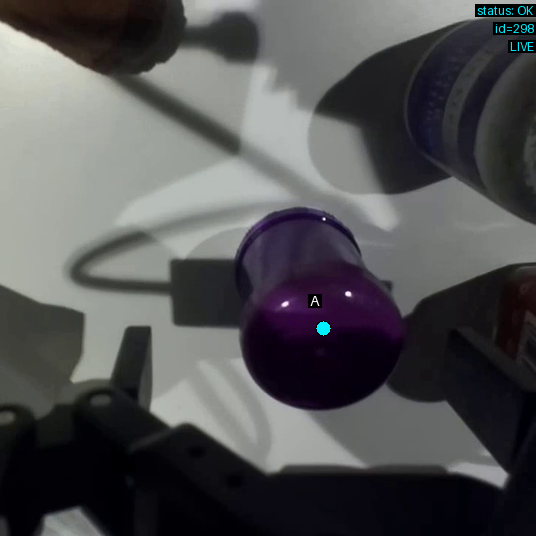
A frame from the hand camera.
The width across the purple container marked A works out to 0.039m.
